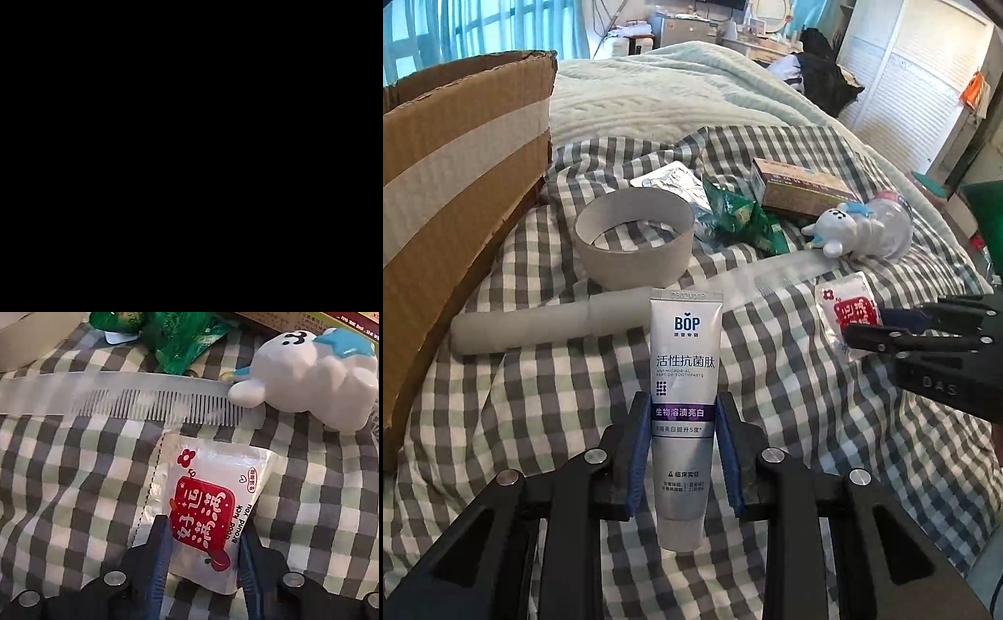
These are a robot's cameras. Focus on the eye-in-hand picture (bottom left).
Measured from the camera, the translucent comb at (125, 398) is 5.7in away.
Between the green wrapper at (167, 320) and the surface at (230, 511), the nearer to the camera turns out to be the surface at (230, 511).
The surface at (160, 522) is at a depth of 4.2in.
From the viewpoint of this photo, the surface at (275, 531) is 4.4in away.
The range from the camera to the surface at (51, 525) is 4.7in.
